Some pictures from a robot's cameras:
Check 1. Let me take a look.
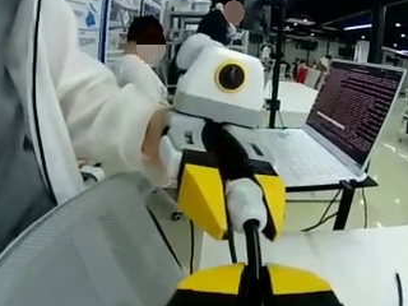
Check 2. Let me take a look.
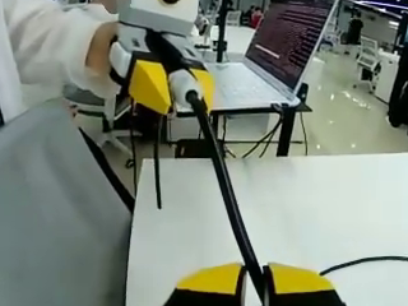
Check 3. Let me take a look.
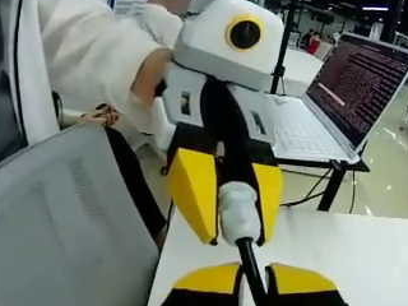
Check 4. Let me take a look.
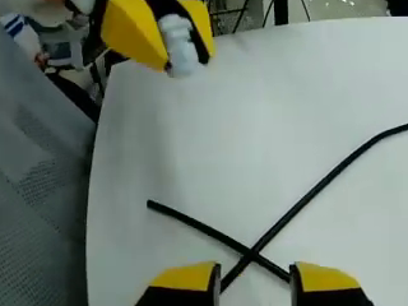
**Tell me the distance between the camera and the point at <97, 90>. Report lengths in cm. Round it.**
181

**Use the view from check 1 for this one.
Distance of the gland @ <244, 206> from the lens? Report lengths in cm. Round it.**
13

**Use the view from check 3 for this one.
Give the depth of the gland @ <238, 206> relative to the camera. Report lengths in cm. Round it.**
13

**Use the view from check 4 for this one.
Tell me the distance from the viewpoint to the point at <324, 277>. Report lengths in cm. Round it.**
9

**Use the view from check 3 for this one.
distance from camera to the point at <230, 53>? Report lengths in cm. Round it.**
18

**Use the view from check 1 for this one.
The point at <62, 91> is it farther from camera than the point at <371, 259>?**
no

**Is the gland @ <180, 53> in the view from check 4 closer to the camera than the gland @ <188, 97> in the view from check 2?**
yes

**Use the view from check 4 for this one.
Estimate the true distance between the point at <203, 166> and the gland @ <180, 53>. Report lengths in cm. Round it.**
14

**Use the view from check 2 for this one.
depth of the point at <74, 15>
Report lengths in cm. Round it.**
30

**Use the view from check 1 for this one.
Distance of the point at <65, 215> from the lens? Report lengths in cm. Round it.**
25

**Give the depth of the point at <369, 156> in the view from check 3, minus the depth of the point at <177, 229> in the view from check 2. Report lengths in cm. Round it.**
224

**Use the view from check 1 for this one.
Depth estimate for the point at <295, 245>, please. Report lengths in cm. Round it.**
53

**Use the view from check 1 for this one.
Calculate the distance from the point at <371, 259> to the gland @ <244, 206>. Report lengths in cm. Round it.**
50

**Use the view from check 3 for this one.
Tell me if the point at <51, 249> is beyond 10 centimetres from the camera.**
yes

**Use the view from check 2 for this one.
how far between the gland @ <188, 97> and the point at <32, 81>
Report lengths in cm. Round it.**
29

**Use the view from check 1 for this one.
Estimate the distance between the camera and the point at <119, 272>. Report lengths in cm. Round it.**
29

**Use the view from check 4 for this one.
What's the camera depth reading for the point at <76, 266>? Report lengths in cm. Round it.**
22

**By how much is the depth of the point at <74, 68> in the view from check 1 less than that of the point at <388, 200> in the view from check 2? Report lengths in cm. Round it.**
15

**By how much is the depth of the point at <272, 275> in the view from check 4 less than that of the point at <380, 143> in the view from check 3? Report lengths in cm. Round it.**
288

